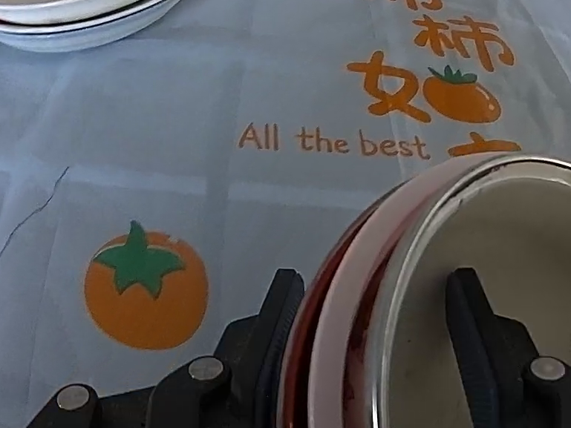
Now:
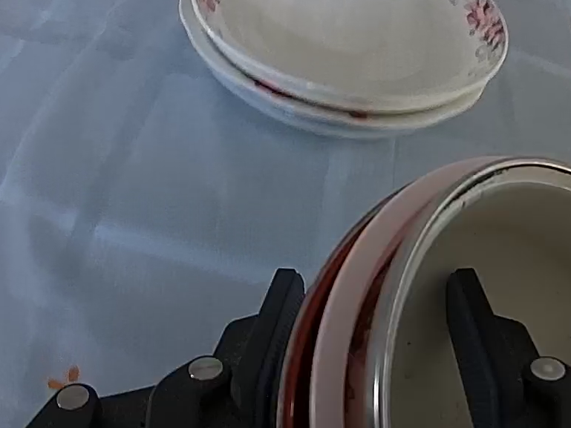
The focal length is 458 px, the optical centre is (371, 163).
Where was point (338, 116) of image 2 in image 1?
[38, 29]
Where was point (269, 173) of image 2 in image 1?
[9, 91]
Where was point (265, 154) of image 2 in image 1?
[10, 78]
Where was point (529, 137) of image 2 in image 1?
[262, 34]
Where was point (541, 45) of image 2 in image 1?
out of view
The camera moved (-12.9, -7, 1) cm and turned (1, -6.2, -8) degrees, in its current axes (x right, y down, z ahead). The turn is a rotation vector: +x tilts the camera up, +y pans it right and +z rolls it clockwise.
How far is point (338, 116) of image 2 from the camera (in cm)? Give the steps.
In image 1: (38, 29)
Lens distortion: too large to triangulate
Depth by eye ≈ 19.6 cm
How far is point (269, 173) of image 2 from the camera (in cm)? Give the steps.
In image 1: (9, 91)
Lens distortion: too large to triangulate
Depth by eye ≈ 21.1 cm
